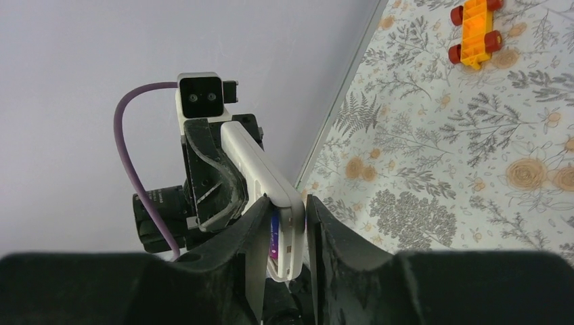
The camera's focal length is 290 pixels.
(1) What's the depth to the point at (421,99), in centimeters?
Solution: 48.5 cm
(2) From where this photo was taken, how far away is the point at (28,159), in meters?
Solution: 0.523 m
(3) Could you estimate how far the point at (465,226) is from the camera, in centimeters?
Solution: 38.8 cm
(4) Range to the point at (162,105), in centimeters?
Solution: 58.4 cm
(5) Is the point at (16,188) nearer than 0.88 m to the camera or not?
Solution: yes
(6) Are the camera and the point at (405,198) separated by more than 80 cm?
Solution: no
